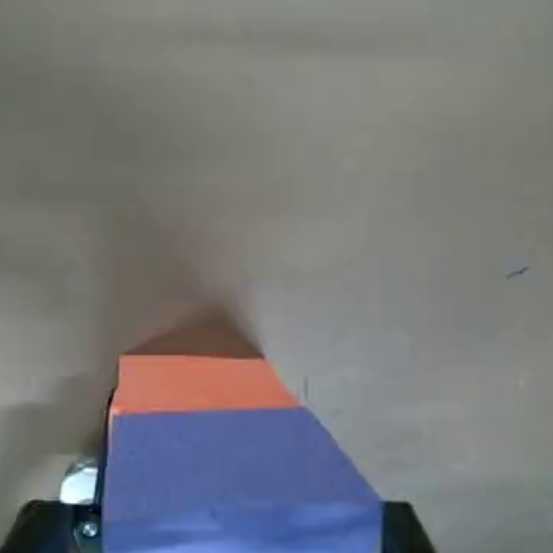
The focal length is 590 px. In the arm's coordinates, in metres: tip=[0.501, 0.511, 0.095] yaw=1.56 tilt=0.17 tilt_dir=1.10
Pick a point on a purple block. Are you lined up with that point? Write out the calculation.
Purple block: at (244, 523)
Spot straight below the gripper: (228, 511)
Gap right in the picture ≈ 0.000 m
Gap up in the picture ≈ 0.016 m (as if seen from straight overhead; perspective puts the point's pixel below the landing spot)
Picture right, in the arm's axes = (cos(yaw), sin(yaw)) = (cos(1.56), sin(1.56)) = (0.011, 1.000)
Picture up, in the arm's axes = (-sin(yaw), cos(yaw)) = (-1.000, 0.011)
Move = gap right · picture right + gap up · picture up = 0.000 · (0.011, 1.000) + 0.016 · (-1.000, 0.011) = (-0.016, 0.000) m
Goal = tip + move = (0.501, 0.511) + (-0.016, 0.000) = (0.485, 0.511) m
Distance to move = √((-0.016)² + 0.000²) = 0.016 m
Lined up (within 0.02 m)? 0.016 < 0.02, so yes
